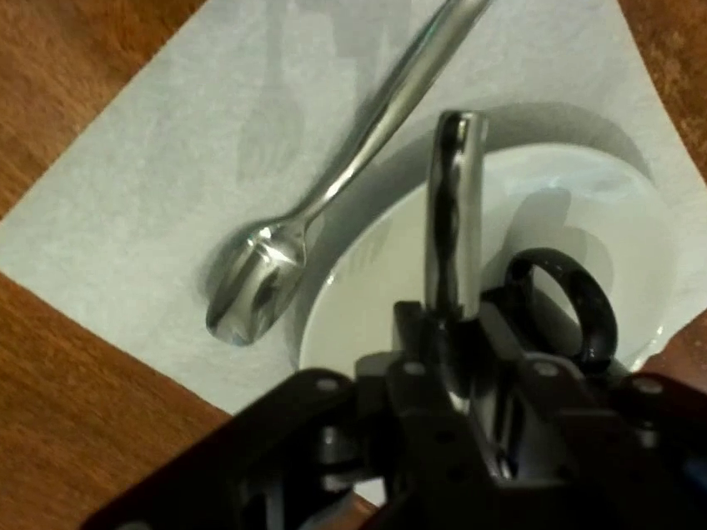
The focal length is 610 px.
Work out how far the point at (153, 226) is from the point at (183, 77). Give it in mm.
67 mm

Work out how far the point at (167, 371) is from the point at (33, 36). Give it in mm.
166 mm

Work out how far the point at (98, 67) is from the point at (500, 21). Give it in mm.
169 mm

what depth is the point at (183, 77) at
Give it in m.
0.245 m

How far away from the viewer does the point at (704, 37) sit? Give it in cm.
31.0 cm

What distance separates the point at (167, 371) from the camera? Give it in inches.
12.2 in

